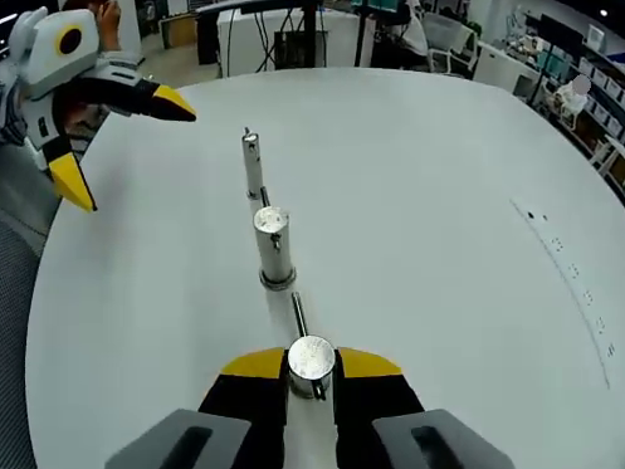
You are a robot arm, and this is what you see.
**Question:** What distance separates the surface at 507,358 from the camera?
**Answer:** about 0.153 m

**Question:** The surface at 370,127 is how far from the camera?
**Answer:** about 0.337 m

**Question:** Tell me how far into the scene the surface at 465,169 sits, measured from the camera.
**Answer:** about 0.297 m

